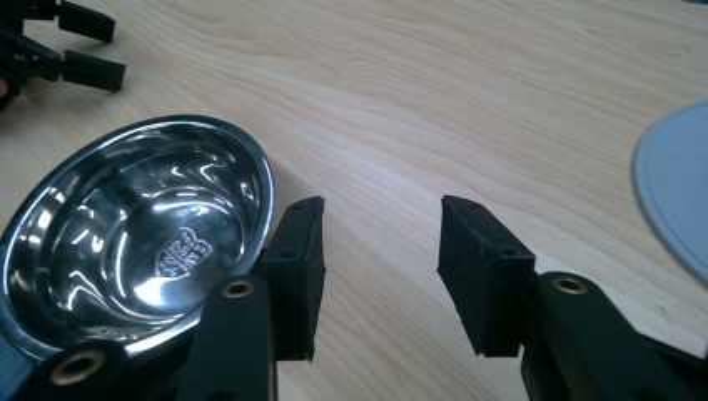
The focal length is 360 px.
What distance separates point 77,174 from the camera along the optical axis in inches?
7.97

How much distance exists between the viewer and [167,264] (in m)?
0.209

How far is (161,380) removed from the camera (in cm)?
6.2

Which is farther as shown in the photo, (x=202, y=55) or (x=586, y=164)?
(x=202, y=55)

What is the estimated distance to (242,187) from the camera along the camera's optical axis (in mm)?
210

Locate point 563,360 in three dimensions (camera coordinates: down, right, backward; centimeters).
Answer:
(2.6, 3.4, -5.8)

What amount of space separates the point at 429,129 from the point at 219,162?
0.138m

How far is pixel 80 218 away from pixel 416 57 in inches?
9.97

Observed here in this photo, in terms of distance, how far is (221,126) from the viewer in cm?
20.3

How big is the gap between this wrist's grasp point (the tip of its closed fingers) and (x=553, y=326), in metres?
0.058

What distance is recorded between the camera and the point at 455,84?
0.880ft

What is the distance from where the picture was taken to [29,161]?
0.264 metres

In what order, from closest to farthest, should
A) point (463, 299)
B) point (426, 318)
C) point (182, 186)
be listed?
point (463, 299), point (426, 318), point (182, 186)

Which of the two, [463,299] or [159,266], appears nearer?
[463,299]

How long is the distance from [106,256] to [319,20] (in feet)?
0.833

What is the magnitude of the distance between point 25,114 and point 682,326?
1.501ft

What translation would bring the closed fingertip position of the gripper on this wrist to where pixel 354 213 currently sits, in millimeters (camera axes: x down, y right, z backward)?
(-1, -8, -106)

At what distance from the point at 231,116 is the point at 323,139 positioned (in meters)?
0.077

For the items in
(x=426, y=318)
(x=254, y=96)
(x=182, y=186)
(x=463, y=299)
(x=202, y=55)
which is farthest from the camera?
(x=202, y=55)

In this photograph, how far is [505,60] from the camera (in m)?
0.276

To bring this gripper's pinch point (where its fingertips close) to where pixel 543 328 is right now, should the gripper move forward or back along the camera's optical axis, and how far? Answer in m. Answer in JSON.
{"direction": "back", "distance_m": 0.046}

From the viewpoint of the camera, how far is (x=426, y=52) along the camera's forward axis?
0.950 feet

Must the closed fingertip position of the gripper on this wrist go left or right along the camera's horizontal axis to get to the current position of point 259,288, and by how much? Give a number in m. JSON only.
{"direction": "left", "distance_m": 0.027}

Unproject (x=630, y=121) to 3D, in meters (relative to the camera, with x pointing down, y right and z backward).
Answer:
(-0.053, 0.183, -0.236)

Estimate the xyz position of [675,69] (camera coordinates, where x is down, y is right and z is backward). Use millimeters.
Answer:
(-94, 230, -257)

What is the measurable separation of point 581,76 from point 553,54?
0.095 feet

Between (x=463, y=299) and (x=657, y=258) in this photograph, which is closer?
(x=463, y=299)
